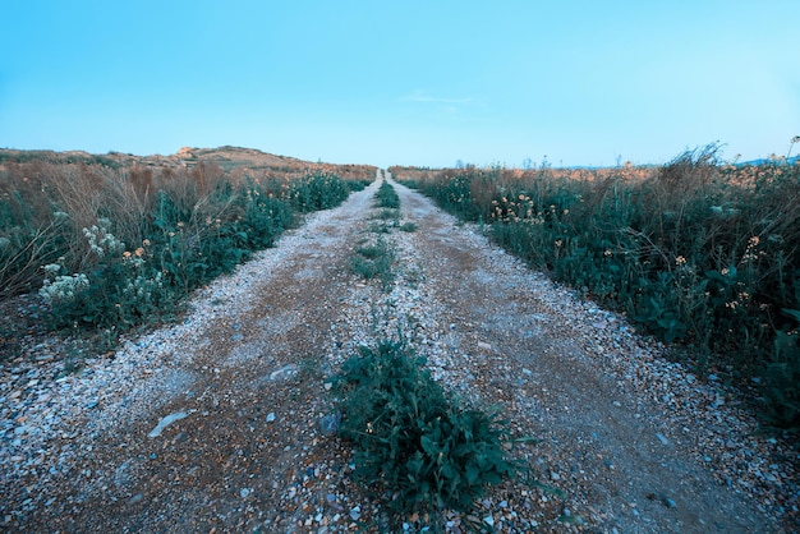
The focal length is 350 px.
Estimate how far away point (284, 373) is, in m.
3.46
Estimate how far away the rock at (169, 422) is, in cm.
293.2
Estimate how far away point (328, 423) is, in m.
2.73
